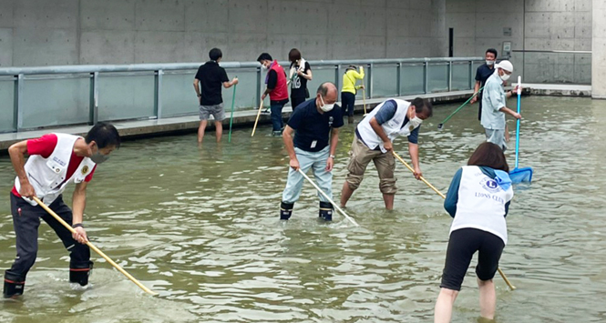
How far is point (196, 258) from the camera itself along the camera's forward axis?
8.68 metres

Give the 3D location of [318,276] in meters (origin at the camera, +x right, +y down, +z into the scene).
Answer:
(0.13, 0.95, 8.14)

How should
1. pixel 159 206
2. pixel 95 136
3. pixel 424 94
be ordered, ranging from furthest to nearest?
pixel 424 94, pixel 159 206, pixel 95 136

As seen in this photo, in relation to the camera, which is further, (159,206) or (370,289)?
(159,206)

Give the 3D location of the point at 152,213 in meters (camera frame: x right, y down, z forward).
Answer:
(-1.64, 0.57, 10.80)

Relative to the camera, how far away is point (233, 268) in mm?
8335

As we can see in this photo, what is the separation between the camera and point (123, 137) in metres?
17.6

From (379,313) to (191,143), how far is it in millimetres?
10806

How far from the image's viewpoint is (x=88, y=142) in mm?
6820

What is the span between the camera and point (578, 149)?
16.8m

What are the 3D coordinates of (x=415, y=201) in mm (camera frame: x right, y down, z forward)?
(1337, 478, 11757)

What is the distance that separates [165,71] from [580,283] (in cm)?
1260

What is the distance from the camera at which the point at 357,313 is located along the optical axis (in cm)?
706

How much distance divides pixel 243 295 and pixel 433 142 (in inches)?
432

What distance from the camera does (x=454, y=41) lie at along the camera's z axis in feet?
134

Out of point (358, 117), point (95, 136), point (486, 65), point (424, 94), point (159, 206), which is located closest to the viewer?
point (95, 136)

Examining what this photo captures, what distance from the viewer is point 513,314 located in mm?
7117

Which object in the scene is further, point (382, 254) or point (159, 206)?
point (159, 206)

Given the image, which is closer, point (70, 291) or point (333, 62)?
point (70, 291)

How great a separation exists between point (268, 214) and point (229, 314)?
12.7 ft

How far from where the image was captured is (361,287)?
7794 millimetres

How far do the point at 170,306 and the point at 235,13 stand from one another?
19.4 m

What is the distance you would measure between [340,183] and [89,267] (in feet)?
19.4
